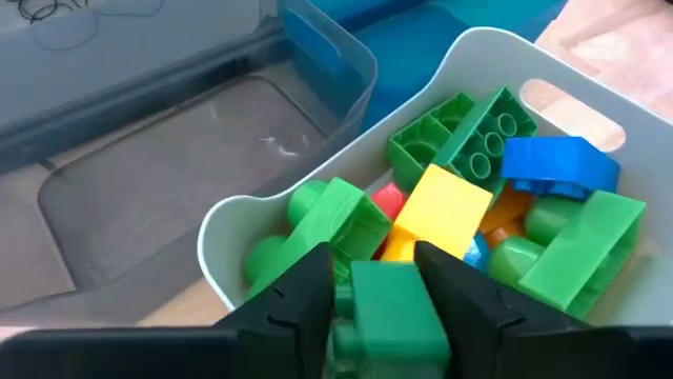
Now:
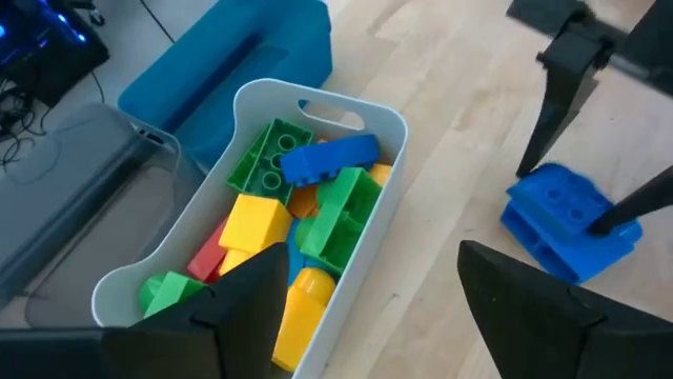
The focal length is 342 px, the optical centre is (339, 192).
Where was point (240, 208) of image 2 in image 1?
[432, 185]
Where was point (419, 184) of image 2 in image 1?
hidden
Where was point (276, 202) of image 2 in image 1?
[489, 197]
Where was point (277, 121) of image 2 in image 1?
[505, 92]
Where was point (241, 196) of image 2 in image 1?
[435, 169]
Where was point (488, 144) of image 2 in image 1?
out of view
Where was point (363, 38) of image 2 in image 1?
[556, 46]
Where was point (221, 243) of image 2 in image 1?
[398, 223]
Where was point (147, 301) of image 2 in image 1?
[264, 262]
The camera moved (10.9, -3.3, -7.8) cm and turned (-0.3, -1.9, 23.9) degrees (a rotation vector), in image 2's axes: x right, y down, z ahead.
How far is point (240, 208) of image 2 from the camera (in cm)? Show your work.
Match in image 1: (432, 185)
Lens distortion: small
Without the rotation = (432, 185) rotated by (0.3, 1.9, -23.9) degrees = (433, 143)
Parallax in x = 433 - 240 = 193 px
Pixels from centre = 433 - 339 = 94 px
Depth = (focal length * move right - pixels from centre * move ahead) / parallax = (342 * 10.9 - 94 * (-7.8)) / 193 = (3727.8 - (-733.2)) / 193 = 4461 / 193 = 23.1 cm
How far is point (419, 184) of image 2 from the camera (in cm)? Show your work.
Match in image 1: hidden, so can't triangulate
Depth by eye: about 28.1 cm
